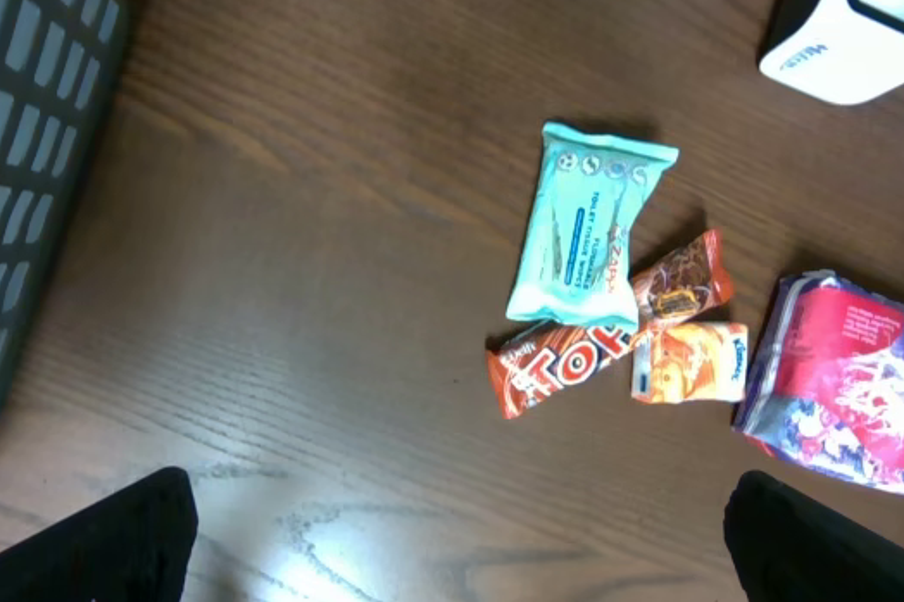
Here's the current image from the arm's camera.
How far forward along the approach axis does the orange packet at (x=692, y=354) sit relative to the gripper's fingertips? Answer: 24.8 cm.
Measured only along the gripper's pointing direction, how far away from the fingertips is the teal packet at (x=601, y=169)? Answer: 27.6 cm.
In this wrist-cam shot, is the teal packet at (x=601, y=169) right of the fingers? Answer: Yep.
